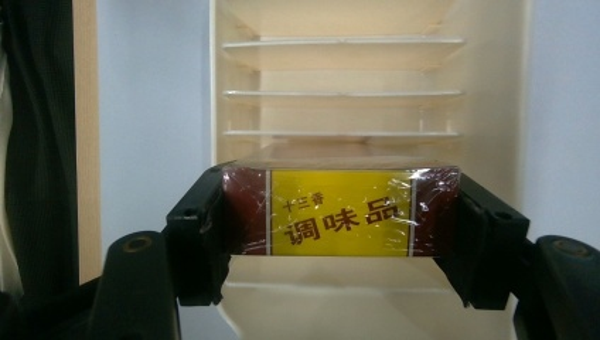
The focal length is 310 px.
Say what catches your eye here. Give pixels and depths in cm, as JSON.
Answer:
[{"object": "red-and-yellow wrapped seasoning box", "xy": [340, 213], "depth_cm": 6.7}]

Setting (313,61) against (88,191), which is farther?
(88,191)

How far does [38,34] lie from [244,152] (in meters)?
0.229

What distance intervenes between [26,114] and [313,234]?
315 mm

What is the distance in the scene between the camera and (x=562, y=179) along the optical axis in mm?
214

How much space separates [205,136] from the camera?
227 millimetres

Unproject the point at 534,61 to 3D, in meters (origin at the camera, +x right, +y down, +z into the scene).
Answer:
(0.162, -0.074, 0.210)

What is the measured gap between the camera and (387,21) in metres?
0.190

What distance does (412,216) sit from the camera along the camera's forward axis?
6.9cm

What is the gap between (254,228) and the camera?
6.9cm

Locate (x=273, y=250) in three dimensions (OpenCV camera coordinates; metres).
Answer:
(-0.006, 0.018, 0.069)

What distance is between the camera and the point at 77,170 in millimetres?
259

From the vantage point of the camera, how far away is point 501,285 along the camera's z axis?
0.068m

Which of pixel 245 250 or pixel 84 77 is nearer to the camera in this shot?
pixel 245 250

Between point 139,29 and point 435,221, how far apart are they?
0.243 meters

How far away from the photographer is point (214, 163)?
0.571ft

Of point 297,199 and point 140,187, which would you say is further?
point 140,187

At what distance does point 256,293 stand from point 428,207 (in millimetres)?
141
